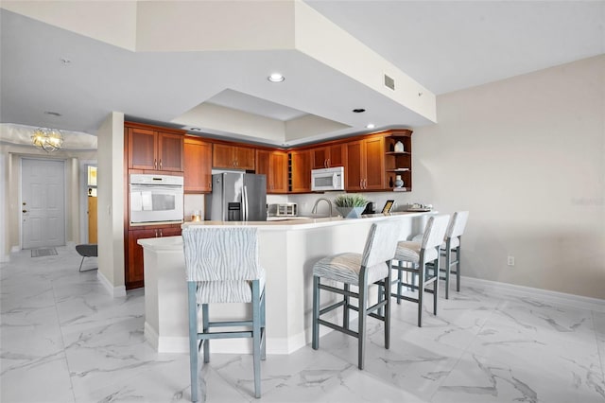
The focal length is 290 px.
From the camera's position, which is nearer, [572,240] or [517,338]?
[517,338]

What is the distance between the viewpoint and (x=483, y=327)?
266 centimetres

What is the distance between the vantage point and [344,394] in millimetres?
1739

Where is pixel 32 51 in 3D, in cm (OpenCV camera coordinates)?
(-197, -109, 212)

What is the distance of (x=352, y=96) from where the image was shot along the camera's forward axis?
123 inches

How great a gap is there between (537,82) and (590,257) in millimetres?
2037

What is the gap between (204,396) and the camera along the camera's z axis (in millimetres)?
1730

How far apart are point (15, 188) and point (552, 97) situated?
9992 mm

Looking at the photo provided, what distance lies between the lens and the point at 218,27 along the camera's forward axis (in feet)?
6.91

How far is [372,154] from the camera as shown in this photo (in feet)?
15.2

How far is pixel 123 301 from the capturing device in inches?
137

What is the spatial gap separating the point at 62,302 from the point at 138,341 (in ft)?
5.77

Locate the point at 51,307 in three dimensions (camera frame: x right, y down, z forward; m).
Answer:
(-2.78, 1.18, 3.23)

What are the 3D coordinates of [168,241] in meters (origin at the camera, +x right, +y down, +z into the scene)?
(-1.08, 0.33, 2.36)

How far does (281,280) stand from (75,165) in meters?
7.69

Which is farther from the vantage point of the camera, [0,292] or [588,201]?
[0,292]

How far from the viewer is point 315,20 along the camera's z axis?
88.8 inches

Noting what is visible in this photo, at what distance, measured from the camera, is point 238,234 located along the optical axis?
5.42ft

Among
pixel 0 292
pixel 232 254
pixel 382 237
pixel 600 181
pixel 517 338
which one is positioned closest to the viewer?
pixel 232 254

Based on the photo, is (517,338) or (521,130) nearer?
(517,338)

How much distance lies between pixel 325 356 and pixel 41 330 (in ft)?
8.50

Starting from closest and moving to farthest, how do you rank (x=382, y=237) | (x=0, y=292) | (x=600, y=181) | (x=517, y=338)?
(x=382, y=237) → (x=517, y=338) → (x=600, y=181) → (x=0, y=292)

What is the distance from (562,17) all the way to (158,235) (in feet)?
16.0
